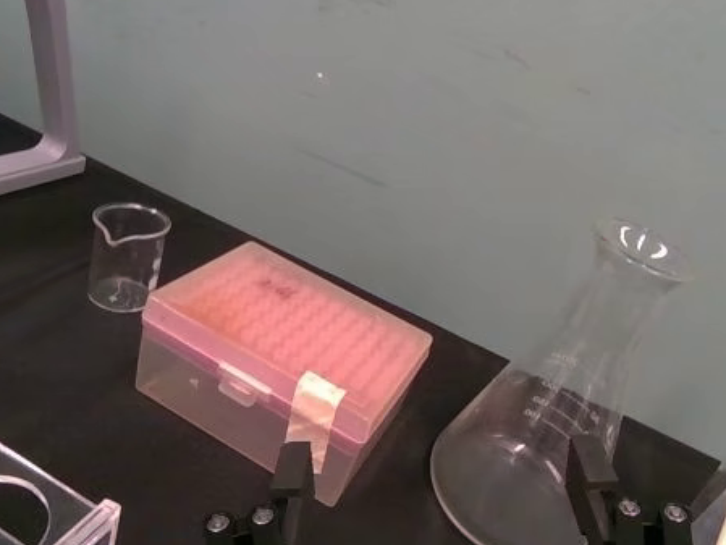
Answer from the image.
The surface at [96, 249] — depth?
13.5 in

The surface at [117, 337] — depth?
13.5 in

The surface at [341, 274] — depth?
30.3 in

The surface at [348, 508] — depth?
11.5 in

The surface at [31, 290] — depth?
13.9 in

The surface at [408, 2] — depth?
24.3 in

